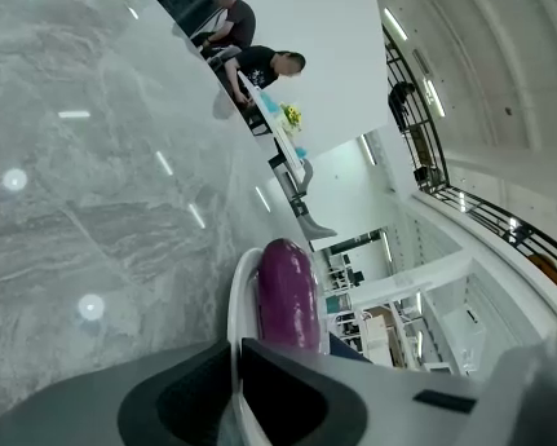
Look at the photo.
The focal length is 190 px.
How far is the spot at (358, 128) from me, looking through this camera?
274.5 cm.
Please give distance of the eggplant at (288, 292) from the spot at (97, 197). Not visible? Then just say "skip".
14.6 cm.
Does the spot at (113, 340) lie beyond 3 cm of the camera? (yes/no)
Yes.
